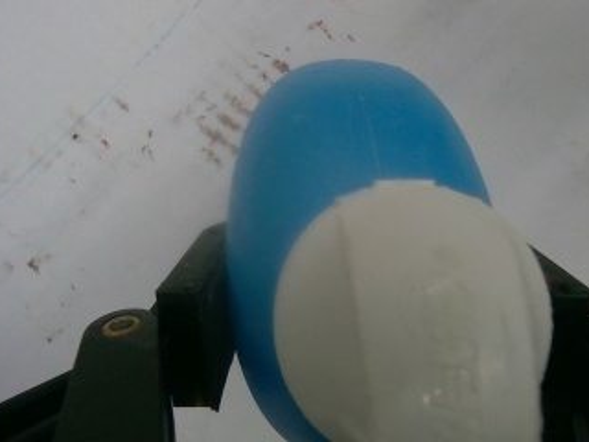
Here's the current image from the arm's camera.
Q: How much distance separates the camera from the spot at pixel (567, 177) in mm? No need to be exact. Answer in JSON.
A: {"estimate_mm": 235}
Q: Find out if the spot at pixel (24, 196) is farther than 500 mm from the camera
Answer in JSON.
A: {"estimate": false}
Q: I'm wondering how far the spot at pixel (350, 137) is from the spot at pixel (569, 172). [mm] No need to be exact. Answer in JSON.
A: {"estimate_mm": 234}
Q: farther from camera: the spot at pixel (350, 137) than the spot at pixel (569, 172)? Answer in JSON.
A: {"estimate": false}
Q: How much is the distance from the spot at pixel (567, 177) to the spot at pixel (24, 196) in mm? No need to be exact. Answer in JSON.
A: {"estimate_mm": 319}
Q: Determine whether the spot at pixel (451, 35) is located at a distance greater than 98 mm from the camera. Answer in JSON.
A: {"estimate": true}
